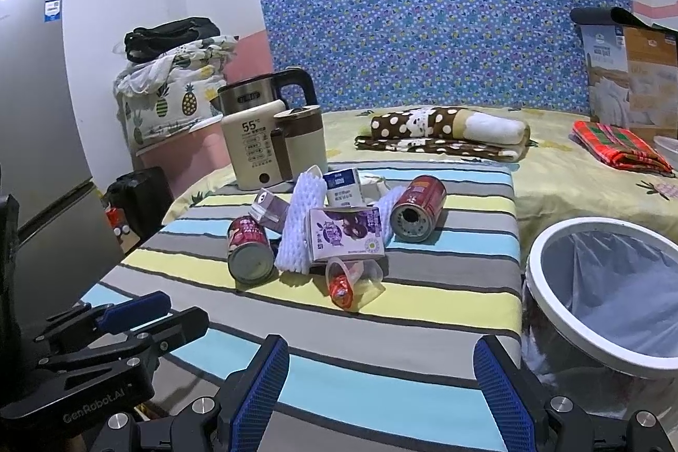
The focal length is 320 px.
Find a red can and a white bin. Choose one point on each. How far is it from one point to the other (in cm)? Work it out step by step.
Red can: pixel (413, 219), depth ≈ 34.4 cm
White bin: pixel (623, 315), depth ≈ 33.3 cm
Difference across the image ≈ 31.8 cm
Depth difference = 34.4 - 33.3 = 1.1 cm
Straight-line distance = sqrt(difference across the image^2 + depth difference^2) = sqrt(31.8^2 + 1.1^2) = 31.8 cm
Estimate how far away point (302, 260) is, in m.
0.308
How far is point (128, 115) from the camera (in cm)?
100.8
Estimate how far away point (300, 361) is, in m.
0.236
